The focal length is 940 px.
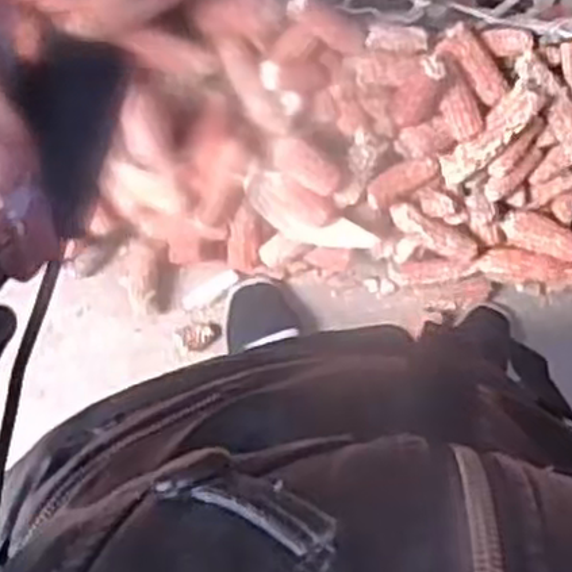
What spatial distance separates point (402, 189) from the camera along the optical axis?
3.409 feet

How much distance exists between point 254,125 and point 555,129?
32.8 centimetres

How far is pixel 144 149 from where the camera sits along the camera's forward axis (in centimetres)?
103.3

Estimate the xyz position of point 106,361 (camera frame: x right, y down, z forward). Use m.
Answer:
(-0.218, 0.092, 1.195)

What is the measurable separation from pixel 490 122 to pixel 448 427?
2.265 ft

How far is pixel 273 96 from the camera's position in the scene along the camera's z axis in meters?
0.95

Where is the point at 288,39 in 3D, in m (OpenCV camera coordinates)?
(0.003, -0.251, 0.946)

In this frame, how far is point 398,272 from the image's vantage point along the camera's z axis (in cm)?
112.9

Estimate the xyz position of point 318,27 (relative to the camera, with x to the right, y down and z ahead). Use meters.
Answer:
(0.033, -0.264, 0.945)

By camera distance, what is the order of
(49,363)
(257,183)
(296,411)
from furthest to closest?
(49,363), (257,183), (296,411)

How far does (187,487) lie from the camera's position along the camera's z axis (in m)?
0.22

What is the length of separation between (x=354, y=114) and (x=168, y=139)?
0.20m

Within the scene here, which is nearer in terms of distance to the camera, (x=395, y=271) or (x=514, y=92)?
(x=514, y=92)

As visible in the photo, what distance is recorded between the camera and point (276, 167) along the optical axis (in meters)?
1.01

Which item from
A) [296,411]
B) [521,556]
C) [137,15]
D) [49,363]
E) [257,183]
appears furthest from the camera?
[49,363]

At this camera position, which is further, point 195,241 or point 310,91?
point 195,241

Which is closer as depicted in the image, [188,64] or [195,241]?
[188,64]

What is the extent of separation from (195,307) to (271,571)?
97.8cm

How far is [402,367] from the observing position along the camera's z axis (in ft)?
1.30

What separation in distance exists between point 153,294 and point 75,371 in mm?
140

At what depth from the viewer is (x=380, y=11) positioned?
938 mm

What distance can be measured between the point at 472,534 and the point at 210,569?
0.05 metres

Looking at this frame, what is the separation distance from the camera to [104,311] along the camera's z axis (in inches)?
46.36
